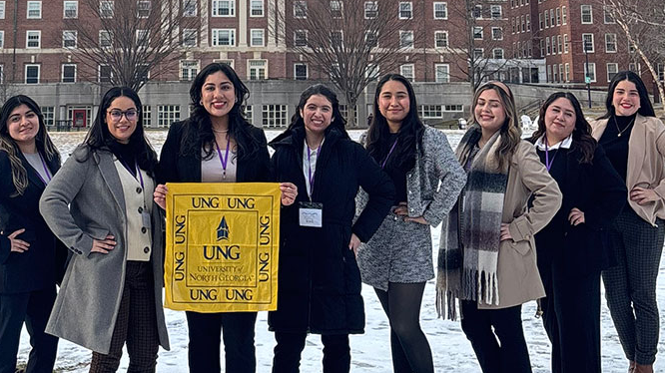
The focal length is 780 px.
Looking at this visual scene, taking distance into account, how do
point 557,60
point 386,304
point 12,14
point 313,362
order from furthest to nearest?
point 557,60 → point 12,14 → point 313,362 → point 386,304

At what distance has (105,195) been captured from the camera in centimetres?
411

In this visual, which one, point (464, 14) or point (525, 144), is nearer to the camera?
point (525, 144)

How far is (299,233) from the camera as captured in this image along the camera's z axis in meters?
4.32

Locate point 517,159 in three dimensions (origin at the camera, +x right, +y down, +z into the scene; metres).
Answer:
(1.14, -0.18, 5.05)

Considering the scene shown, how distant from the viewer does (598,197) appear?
17.5 ft

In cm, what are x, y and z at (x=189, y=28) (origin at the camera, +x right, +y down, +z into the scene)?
(-860, -950, 4554)

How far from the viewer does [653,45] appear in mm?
40231

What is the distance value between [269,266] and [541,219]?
1811 millimetres

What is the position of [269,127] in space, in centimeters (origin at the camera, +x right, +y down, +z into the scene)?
(-404, -376, 4889)

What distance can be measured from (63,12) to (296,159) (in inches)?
2366

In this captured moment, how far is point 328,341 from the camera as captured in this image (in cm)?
447

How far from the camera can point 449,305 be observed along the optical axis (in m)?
5.10

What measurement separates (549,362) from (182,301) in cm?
333

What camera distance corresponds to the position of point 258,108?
5259cm

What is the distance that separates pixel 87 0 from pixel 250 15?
664 inches

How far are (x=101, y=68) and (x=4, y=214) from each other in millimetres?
38568

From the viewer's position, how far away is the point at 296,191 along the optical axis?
424 cm

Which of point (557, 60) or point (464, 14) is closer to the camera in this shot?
point (464, 14)

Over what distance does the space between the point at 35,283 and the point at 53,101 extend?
5169 centimetres

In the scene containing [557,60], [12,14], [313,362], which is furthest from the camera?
[557,60]

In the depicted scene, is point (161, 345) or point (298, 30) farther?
point (298, 30)

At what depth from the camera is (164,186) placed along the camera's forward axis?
4.11m
